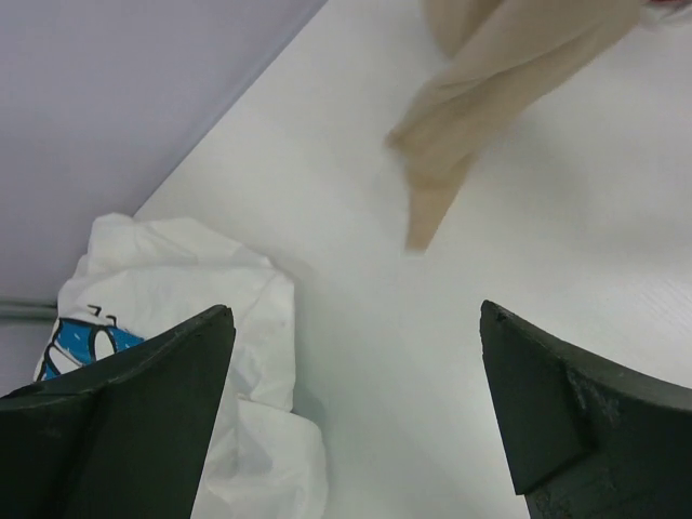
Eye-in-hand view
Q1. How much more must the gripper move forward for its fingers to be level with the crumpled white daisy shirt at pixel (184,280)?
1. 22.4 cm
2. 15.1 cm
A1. 1

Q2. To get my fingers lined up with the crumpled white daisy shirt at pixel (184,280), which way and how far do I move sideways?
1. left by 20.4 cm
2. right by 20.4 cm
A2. 1

